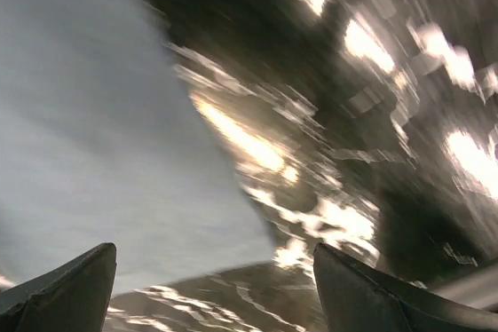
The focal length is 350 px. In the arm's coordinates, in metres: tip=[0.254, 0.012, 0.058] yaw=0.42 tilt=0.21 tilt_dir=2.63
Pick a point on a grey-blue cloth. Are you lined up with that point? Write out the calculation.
Grey-blue cloth: at (73, 145)
Where the gripper would land: (226, 181)
Offset right in the image: about -0.080 m
Offset up in the image: about 0.019 m
Image right, in the arm's axes = (cos(yaw), sin(yaw)) = (cos(0.42), sin(0.42)) = (0.913, 0.408)
Image up, in the arm's axes = (-sin(yaw), cos(yaw)) = (-0.408, 0.913)
Move = offset right * image right + offset up * image up = -0.080 * (0.913, 0.408) + 0.019 * (-0.408, 0.913) = (-0.081, -0.015) m
New position = tip + move = (0.254, 0.012) + (-0.081, -0.015) = (0.173, -0.003) m
Length of the move = sqrt((-0.081)^2 + (-0.015)^2) = 0.082 m
Lined up (within 0.02 m)? 0.082 >= 0.02, so no
